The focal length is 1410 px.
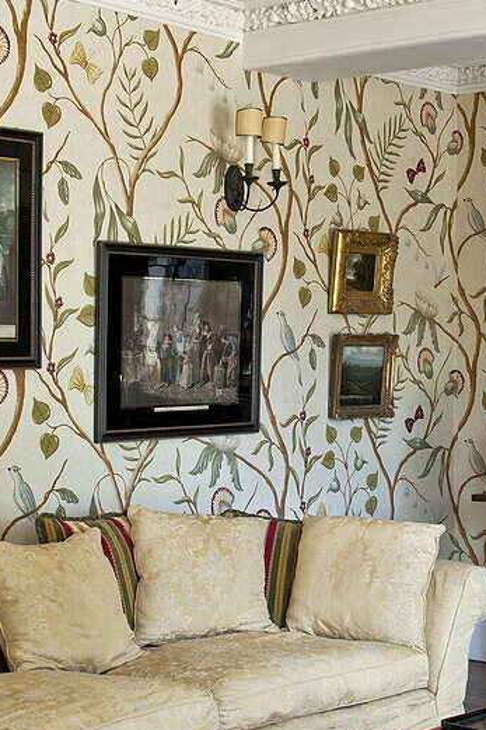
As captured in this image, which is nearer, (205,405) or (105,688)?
(105,688)

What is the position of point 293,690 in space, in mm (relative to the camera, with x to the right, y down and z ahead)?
(156, 1008, 4336)

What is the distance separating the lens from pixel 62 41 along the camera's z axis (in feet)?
17.0

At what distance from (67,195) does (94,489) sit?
109 cm

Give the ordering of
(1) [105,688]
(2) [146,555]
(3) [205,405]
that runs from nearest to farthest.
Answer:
(1) [105,688] → (2) [146,555] → (3) [205,405]

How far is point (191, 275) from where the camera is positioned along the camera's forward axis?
563 centimetres

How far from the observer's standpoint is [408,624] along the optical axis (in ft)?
15.7

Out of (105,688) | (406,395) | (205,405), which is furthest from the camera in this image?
(406,395)

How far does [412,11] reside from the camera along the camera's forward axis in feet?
17.2

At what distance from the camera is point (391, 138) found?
662 cm

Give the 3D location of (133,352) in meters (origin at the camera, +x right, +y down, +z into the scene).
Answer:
(-0.41, -0.05, 5.40)

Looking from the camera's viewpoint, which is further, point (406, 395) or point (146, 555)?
point (406, 395)

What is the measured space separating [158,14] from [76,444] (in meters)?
1.69

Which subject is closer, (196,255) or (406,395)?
(196,255)

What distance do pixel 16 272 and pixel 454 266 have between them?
2684mm

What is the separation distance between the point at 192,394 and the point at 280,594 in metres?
0.96

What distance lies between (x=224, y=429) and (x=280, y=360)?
1.55 ft

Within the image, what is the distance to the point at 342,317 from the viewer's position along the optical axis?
638 centimetres

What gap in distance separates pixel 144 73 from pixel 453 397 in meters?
2.46

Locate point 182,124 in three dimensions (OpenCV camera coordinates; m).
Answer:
(-0.23, -0.95, 5.62)

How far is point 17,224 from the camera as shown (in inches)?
197

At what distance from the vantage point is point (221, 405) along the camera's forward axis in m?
5.77

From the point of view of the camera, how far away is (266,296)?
237 inches
